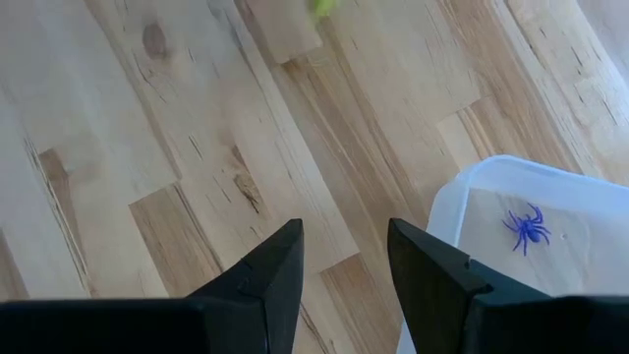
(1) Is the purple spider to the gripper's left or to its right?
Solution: Right
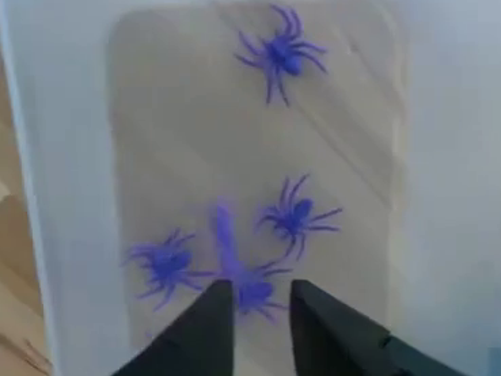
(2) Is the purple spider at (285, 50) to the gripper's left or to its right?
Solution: Right
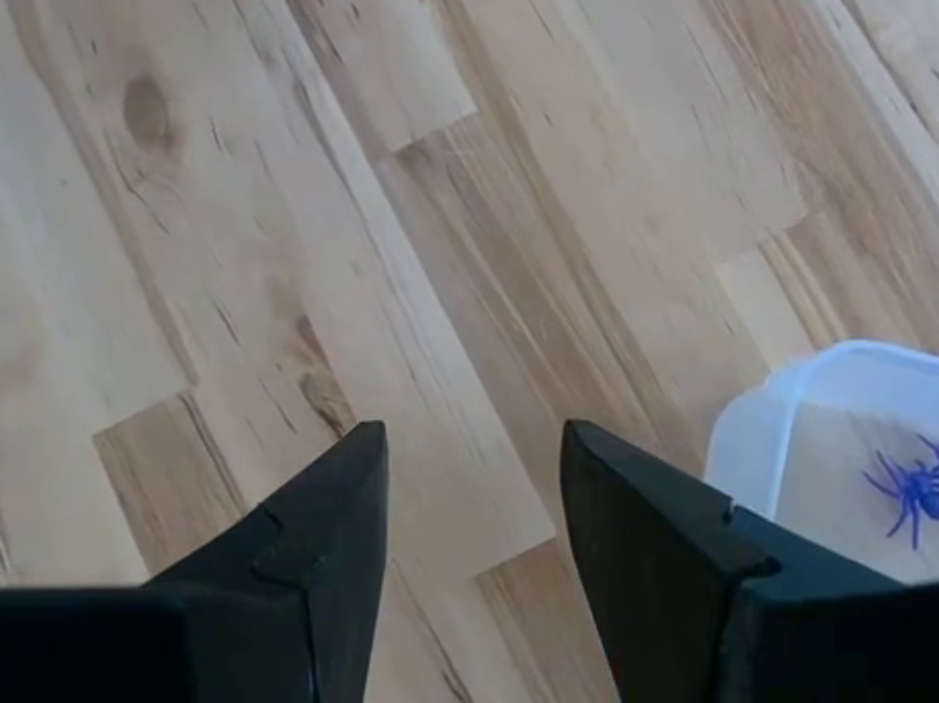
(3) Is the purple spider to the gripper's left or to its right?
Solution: Right
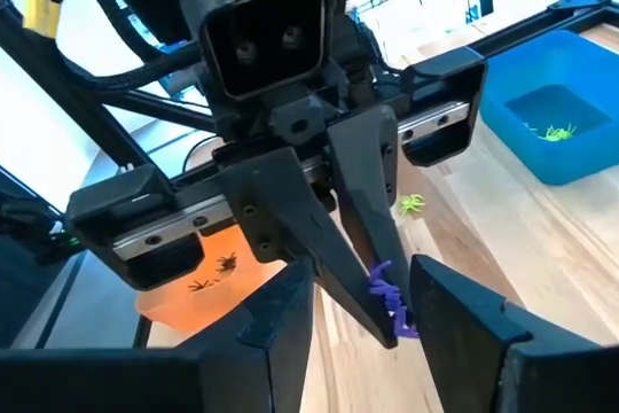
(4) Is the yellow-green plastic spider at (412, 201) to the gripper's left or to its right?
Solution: Right
